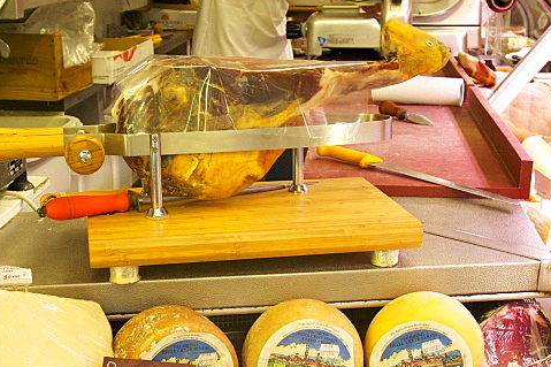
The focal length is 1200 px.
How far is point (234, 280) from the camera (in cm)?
196.5
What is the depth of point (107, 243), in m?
1.917
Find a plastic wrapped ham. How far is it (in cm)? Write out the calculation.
Location: (250, 104)
Edges: (119, 129), (445, 48)
Apparent size = √((445 - 119)² + (129 - 48)²) = 336 px
Real size ≈ 56.9 cm
Depth = focal length × real size / apparent size = 1200 × 56.9 / 336 = 203.2 cm
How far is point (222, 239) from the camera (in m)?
1.946
